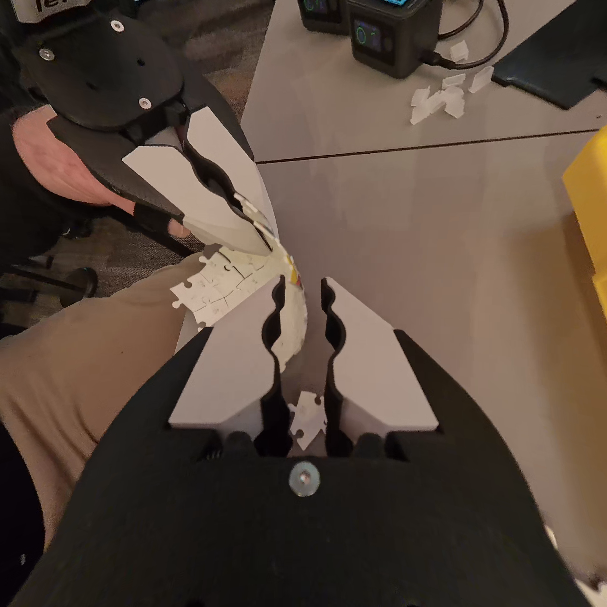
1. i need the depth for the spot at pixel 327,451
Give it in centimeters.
approximately 17 cm
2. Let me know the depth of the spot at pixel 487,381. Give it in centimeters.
approximately 15 cm
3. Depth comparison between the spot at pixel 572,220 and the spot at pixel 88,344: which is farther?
the spot at pixel 88,344
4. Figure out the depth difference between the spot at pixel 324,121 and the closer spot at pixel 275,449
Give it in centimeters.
approximately 8 cm
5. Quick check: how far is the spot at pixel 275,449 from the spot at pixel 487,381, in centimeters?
approximately 14 cm
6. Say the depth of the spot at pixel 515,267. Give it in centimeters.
approximately 17 cm
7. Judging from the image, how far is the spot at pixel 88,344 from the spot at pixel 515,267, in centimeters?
approximately 42 cm
